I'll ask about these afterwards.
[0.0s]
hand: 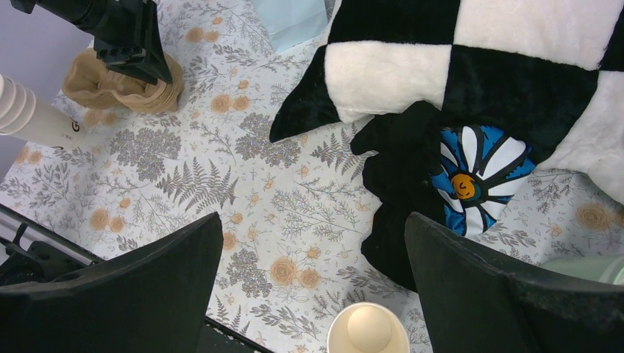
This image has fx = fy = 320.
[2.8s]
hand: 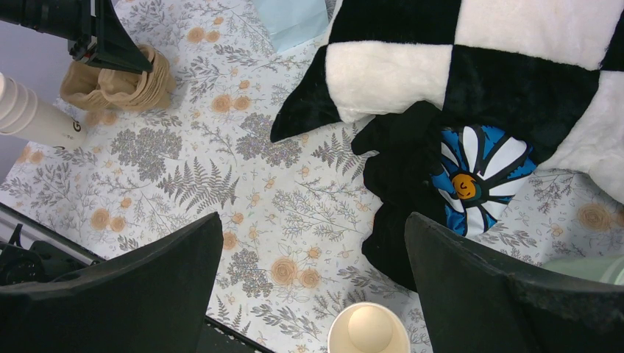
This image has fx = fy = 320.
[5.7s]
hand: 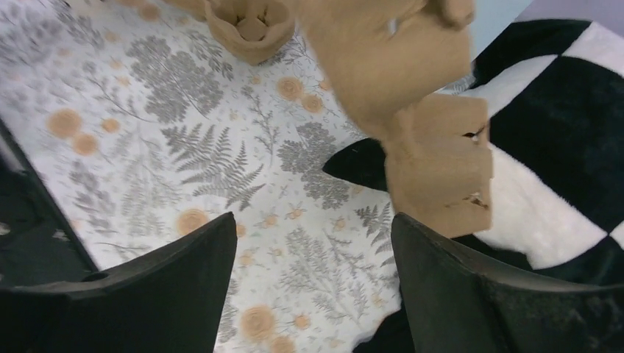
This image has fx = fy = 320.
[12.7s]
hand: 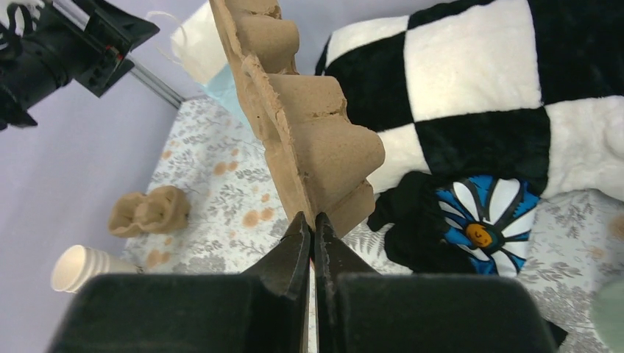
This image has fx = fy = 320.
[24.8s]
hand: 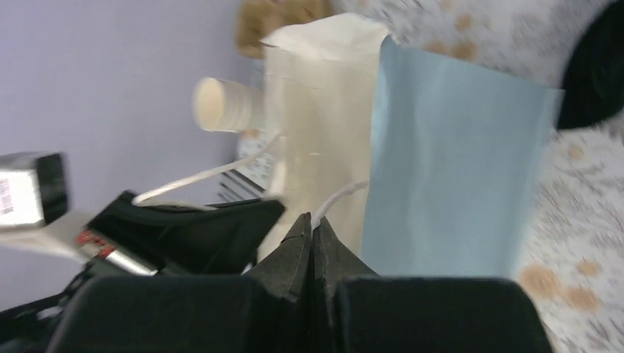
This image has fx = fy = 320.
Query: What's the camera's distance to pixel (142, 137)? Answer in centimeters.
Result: 62.1 centimetres.
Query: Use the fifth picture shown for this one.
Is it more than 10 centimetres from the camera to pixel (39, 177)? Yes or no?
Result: Yes.
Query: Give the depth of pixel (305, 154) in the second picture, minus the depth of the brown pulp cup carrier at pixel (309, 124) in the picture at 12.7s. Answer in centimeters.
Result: 38.6 centimetres.
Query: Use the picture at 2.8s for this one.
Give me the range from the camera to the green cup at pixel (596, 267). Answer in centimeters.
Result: 31.3 centimetres.
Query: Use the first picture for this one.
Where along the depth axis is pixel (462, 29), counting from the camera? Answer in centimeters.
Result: 34.5 centimetres.
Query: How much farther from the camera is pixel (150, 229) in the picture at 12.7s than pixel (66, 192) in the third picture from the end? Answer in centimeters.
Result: 31.3 centimetres.
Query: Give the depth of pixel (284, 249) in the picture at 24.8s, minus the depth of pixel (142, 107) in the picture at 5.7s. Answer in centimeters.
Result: -33.5 centimetres.
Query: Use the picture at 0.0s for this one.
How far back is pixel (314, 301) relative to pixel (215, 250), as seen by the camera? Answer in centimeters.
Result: 32.7 centimetres.
